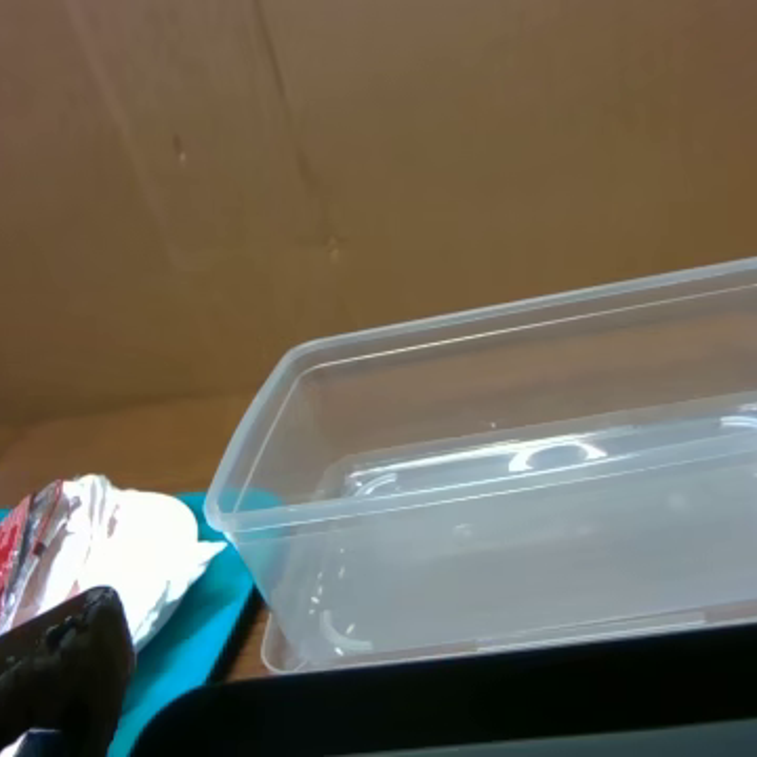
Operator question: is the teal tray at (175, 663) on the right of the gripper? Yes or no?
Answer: no
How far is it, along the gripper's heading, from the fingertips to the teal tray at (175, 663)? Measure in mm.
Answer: 184 mm or so.
